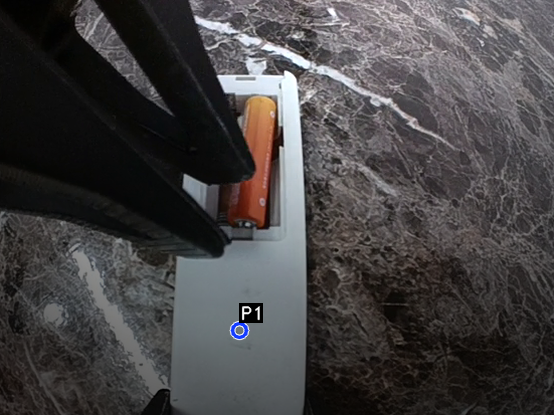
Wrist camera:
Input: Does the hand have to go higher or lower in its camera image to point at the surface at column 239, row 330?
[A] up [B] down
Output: [A] up
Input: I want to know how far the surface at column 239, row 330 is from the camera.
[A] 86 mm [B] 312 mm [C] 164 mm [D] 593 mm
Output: [A] 86 mm
